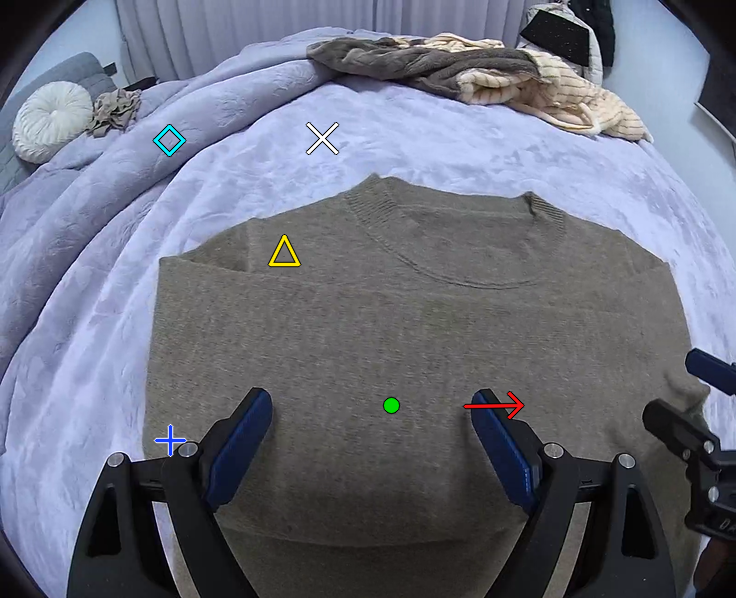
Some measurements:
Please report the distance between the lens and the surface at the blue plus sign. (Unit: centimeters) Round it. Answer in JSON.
{"value_cm": 11}

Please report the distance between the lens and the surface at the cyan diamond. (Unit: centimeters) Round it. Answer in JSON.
{"value_cm": 23}

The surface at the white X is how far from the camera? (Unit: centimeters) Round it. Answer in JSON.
{"value_cm": 25}

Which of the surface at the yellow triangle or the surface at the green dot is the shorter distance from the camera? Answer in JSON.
{"value": "surface at the green dot"}

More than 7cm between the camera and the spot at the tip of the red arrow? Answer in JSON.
{"value": true}

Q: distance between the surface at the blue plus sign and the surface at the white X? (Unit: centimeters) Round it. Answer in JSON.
{"value_cm": 29}

